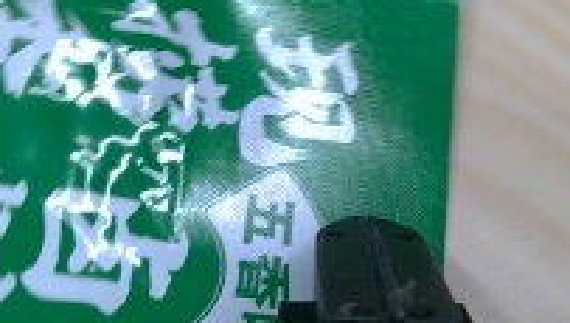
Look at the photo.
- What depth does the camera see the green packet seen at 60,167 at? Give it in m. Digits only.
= 0.123
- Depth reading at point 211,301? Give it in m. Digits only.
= 0.117
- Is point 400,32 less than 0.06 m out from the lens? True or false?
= false
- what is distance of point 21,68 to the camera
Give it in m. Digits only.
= 0.129
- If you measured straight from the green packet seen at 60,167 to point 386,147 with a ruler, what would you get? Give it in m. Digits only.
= 0.067
